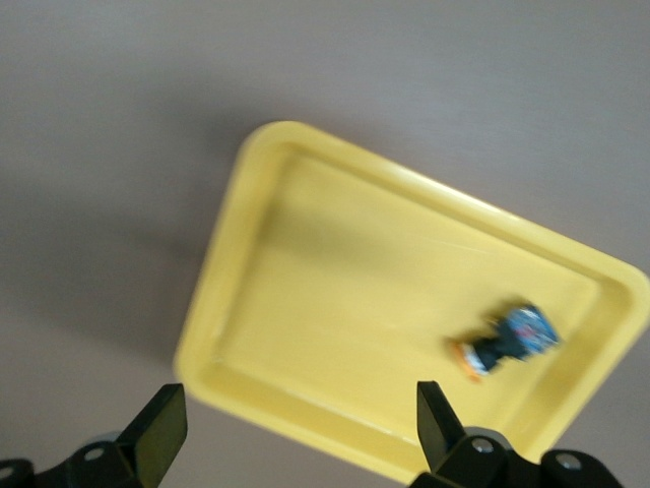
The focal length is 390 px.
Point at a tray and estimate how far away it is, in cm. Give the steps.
Position in the image: (305, 255)
Edges: (210, 244), (583, 405)
Size in pixels = √((583 - 210)² + (405 - 244)²) = 406 px
Physical size ≈ 33.4 cm
Depth = focal length × physical size / size in pixels = 390 × 33.4 / 406 = 32.1 cm
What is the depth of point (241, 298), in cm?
35.4
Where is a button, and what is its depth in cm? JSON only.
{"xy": [504, 344], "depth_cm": 32.5}
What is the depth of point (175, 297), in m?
0.361
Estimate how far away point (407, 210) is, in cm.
31.7
